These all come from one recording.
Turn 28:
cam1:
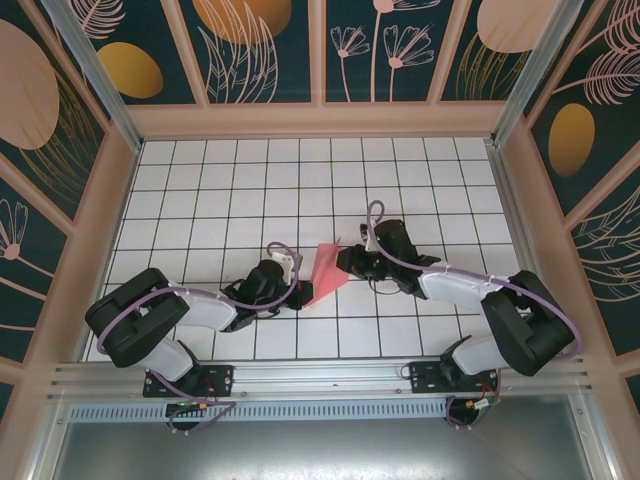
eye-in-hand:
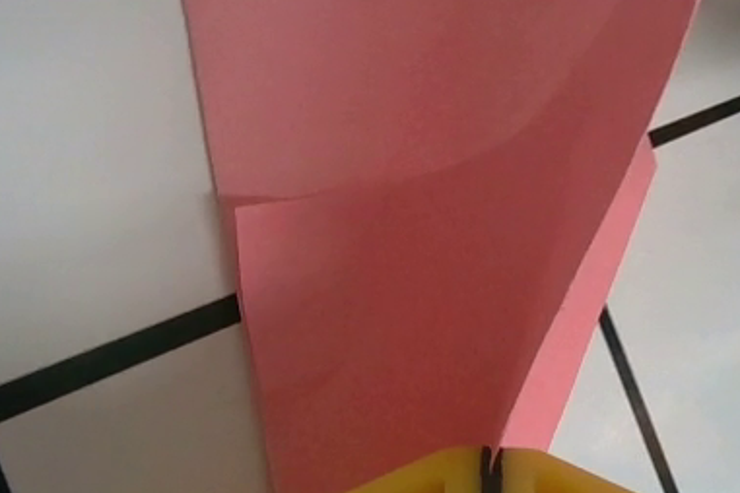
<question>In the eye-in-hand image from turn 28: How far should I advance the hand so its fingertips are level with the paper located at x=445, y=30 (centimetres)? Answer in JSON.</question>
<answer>{"value_cm": 6.1}</answer>
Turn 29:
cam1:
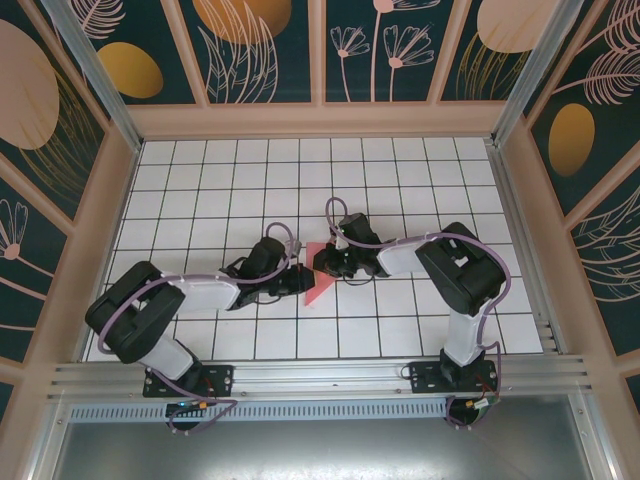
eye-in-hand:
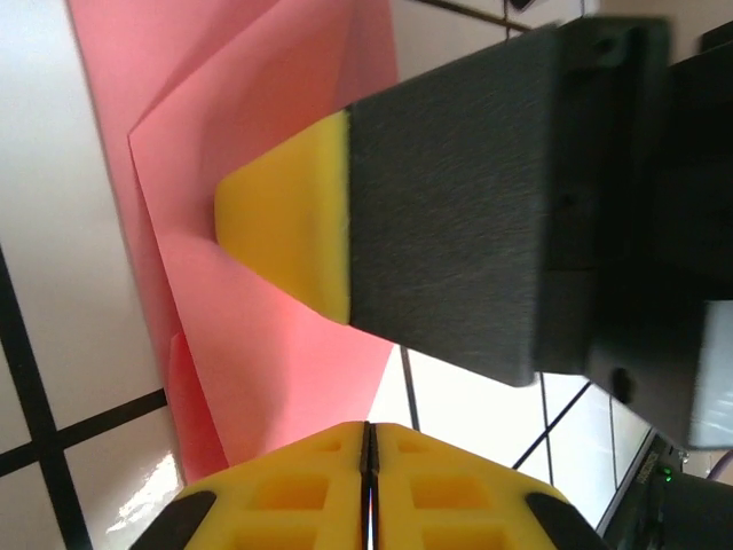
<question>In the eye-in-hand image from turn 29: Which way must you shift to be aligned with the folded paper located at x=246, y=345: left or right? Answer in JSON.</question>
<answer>{"value": "left"}</answer>
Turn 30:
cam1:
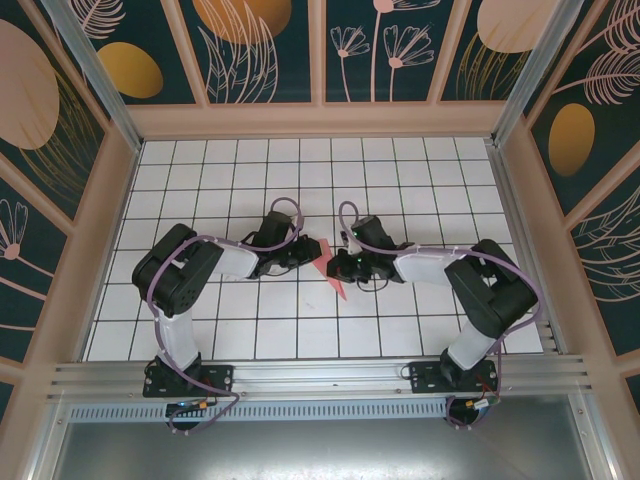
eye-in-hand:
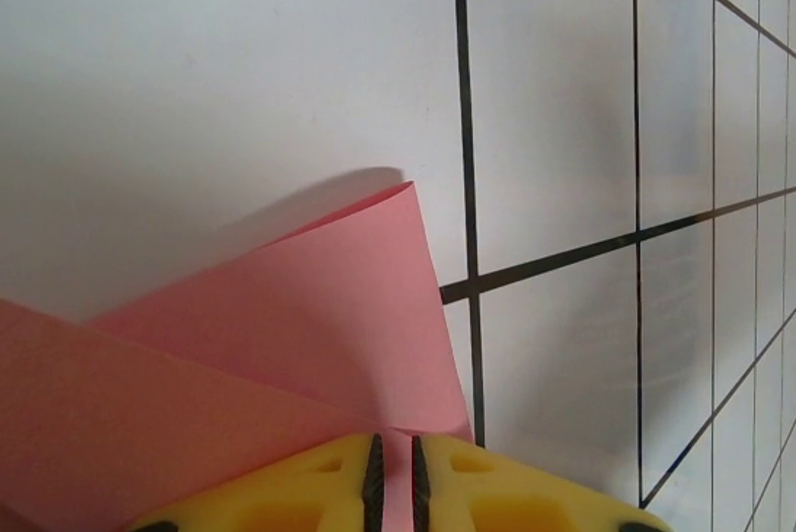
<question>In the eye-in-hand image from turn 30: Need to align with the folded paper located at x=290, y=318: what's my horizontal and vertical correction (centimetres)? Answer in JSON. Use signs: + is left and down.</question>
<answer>{"left_cm": 1.6, "down_cm": -2.5}</answer>
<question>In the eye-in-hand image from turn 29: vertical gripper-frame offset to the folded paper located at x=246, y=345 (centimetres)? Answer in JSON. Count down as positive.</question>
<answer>{"down_cm": -0.8}</answer>
